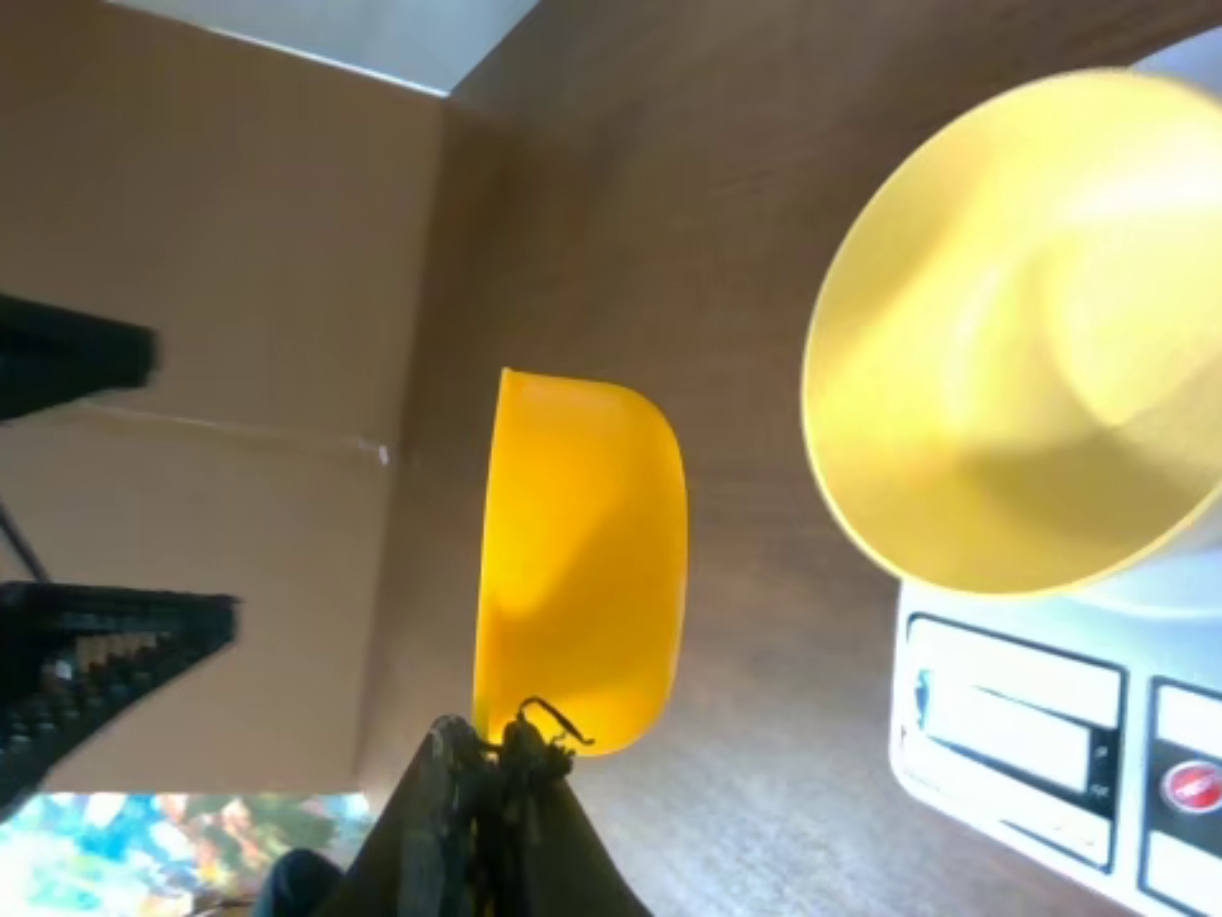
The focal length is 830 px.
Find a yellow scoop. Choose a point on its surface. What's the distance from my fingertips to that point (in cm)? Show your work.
Where the fingertips would meet: at (492, 761), depth ≈ 9.5 cm
Yellow scoop: at (584, 571), depth ≈ 10.9 cm
Forward = object depth - fingertip depth = 10.9 - 9.5 = 1.4 cm
Right of the fingertips ≈ 1.2 cm
Down from the fingertips ≈ -2.0 cm
Total distance = √(forward² + right² + down²) = √(1.4² + 1.2² + (-2.0)²) = 2.7 cm
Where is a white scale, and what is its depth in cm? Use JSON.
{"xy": [1103, 711], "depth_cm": 21.6}
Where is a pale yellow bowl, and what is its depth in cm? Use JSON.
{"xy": [1057, 378], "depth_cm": 21.8}
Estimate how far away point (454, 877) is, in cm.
6.5
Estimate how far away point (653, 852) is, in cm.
42.2
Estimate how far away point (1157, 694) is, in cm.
20.4
